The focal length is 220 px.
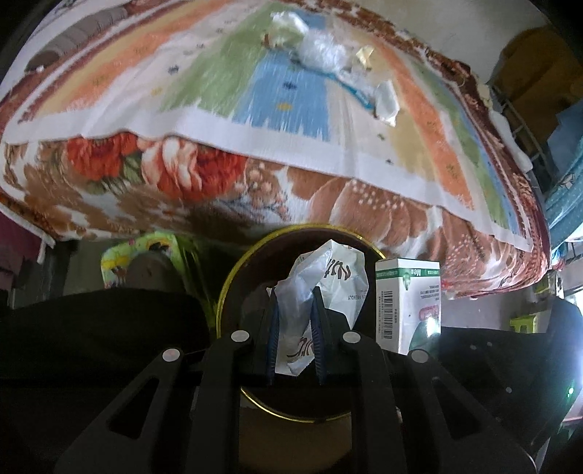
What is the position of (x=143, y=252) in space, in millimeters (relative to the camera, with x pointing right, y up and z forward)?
(-341, -25, 419)

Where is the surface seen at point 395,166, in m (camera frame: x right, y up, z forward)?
(0.135, 0.100, 0.267)

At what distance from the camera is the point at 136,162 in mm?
190

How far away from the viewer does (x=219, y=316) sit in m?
0.211

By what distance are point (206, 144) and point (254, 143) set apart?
0.051 meters

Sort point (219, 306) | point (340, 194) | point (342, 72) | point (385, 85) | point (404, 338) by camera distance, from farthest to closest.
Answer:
point (342, 72)
point (385, 85)
point (340, 194)
point (219, 306)
point (404, 338)

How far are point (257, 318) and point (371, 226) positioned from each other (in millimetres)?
215

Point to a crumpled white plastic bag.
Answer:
(328, 277)

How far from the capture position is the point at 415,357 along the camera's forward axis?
6.0cm

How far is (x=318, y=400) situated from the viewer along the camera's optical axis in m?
0.219

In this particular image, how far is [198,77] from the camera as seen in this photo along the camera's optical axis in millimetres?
232

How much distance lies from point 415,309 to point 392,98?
31.0 cm

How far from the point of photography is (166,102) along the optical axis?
0.203m

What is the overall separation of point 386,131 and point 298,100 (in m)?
0.144

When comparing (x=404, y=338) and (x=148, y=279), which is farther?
(x=148, y=279)

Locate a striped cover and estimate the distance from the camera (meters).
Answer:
[255, 95], 0.248 meters

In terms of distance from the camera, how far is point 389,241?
0.953ft

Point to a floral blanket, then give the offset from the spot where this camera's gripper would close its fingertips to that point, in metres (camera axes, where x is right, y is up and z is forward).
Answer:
(146,160), offset (-0.161, 0.121, 0.062)

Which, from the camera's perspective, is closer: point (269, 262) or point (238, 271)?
point (238, 271)

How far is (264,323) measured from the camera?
86 mm
